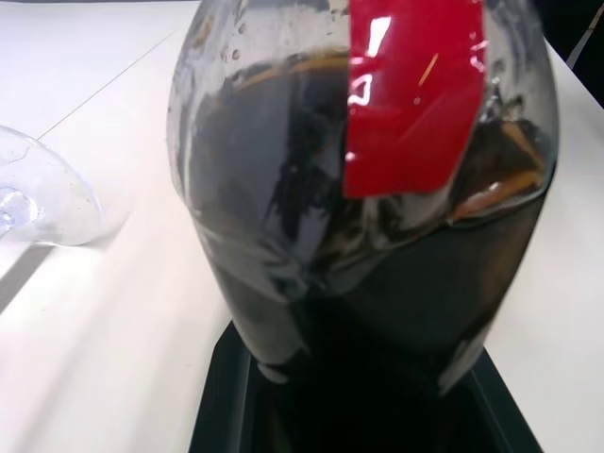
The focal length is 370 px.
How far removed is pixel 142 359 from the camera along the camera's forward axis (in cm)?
14.9

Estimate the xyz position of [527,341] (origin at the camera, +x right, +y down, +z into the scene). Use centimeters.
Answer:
(9.1, 4.5, 14.8)

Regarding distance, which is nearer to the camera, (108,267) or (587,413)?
(587,413)

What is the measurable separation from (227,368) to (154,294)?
121mm

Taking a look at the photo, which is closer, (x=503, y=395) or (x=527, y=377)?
(x=503, y=395)

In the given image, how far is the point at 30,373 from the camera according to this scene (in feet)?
0.481

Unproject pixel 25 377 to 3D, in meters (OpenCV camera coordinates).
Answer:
(-0.109, 0.059, 0.145)

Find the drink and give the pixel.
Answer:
(284,208)

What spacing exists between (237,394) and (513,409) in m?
0.047

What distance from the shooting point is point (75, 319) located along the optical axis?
6.45 inches

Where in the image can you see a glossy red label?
(416, 94)

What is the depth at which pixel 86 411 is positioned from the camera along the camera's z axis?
0.443ft

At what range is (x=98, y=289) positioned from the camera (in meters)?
0.176

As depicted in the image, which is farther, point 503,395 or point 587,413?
point 587,413

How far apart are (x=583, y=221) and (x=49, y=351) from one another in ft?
0.846

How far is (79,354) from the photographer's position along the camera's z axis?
0.497ft

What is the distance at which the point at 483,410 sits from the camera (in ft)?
0.201

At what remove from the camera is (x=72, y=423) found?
13.2cm

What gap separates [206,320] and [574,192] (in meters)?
0.201
